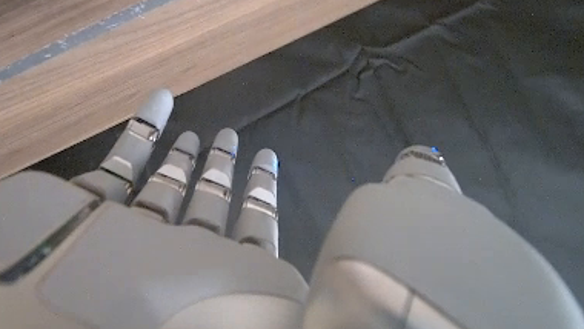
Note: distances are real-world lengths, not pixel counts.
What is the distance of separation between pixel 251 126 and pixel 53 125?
27.5 cm

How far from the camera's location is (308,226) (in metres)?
0.54

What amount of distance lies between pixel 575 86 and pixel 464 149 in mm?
195

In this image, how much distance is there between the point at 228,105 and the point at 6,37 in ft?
1.10

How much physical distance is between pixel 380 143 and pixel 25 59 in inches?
18.60

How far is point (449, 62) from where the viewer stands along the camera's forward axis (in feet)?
1.91

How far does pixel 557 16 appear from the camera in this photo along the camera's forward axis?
61.3 centimetres

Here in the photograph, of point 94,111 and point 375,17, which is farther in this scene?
point 375,17

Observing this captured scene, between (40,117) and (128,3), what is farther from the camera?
(40,117)

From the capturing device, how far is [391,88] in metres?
0.56

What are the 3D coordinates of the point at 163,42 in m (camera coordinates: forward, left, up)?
(0.327, 0.132, 0.116)

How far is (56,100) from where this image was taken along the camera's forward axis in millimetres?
319

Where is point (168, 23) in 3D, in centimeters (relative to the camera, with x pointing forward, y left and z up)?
(29.9, 11.6, 12.2)

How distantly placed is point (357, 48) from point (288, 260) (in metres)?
0.32

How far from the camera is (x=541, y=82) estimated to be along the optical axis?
603mm

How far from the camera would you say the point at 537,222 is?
59.4cm

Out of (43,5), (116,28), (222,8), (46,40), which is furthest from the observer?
(222,8)

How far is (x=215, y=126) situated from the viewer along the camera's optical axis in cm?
51.8

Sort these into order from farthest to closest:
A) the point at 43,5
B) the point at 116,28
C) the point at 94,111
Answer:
the point at 94,111 > the point at 116,28 > the point at 43,5

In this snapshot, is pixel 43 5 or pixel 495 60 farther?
pixel 495 60

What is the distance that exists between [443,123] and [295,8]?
295mm

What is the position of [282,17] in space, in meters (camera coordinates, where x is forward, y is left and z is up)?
(0.430, 0.015, 0.172)

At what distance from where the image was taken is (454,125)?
0.58m
